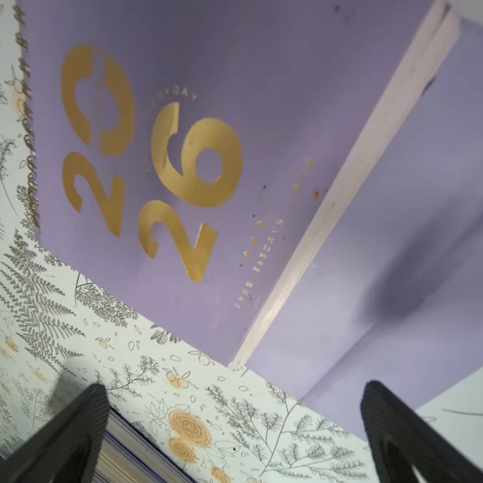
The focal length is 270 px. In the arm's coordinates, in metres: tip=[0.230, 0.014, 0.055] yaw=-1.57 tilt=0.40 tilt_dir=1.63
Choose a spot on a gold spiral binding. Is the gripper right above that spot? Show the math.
Gold spiral binding: pixel (19, 15)
Spot straight below the gripper: (270, 310)
Error right in the picture: about -0.120 m
Error up in the picture: about 0.115 m
Picture right, in the arm's axes = (cos(yaw), sin(yaw)) = (cos(-1.57), sin(-1.57)) = (0.001, -1.000)
Picture up, in the arm's axes = (-sin(yaw), cos(yaw)) = (1.000, 0.001)
Move = error right * picture right + error up * picture up = -0.120 * (0.001, -1.000) + 0.115 * (1.000, 0.001) = (0.115, 0.120) m
New position = tip + move = (0.230, 0.014) + (0.115, 0.120) = (0.345, 0.134) m
Distance to move = sqrt(0.115^2 + 0.120^2) = 0.166 m
Lined up (within 0.02 m)? 0.166 >= 0.02, so no
